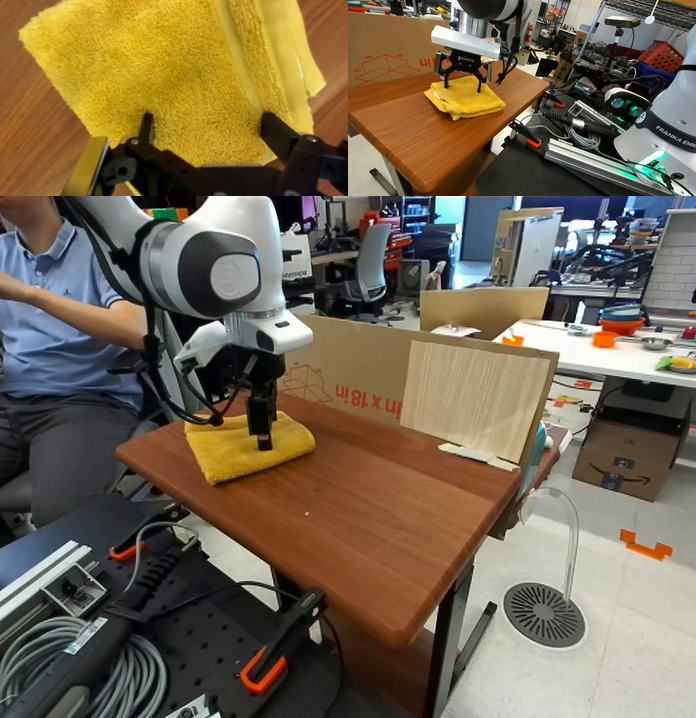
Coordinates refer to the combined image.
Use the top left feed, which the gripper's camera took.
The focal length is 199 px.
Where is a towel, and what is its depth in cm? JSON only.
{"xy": [163, 68], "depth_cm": 15.0}
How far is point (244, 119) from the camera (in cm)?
15.9
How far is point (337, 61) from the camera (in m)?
0.17
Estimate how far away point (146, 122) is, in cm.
14.0
